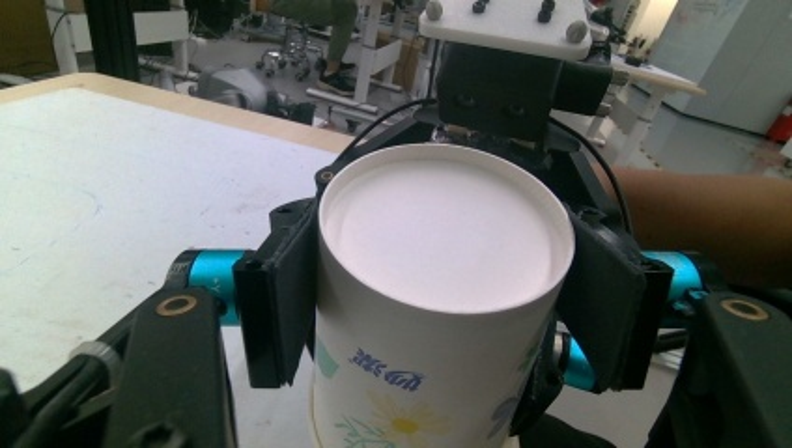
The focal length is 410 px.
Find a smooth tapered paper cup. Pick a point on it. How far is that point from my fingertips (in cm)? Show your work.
Where the fingertips would meet: at (433, 246), depth ≈ 11.2 cm
Smooth tapered paper cup: at (447, 241), depth ≈ 7.7 cm
Ahead = object depth - fingertip depth = 7.7 - 11.2 = -3.5 cm
Right of the fingertips ≈ -0.1 cm
Down from the fingertips ≈ -0.3 cm
Total distance = sqrt(ahead^2 + right^2 + down^2) = sqrt((-3.5)^2 + (-0.1)^2 + (-0.3)^2) = 3.5 cm
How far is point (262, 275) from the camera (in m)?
0.07
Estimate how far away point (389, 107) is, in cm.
281.8
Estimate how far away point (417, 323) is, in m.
0.06
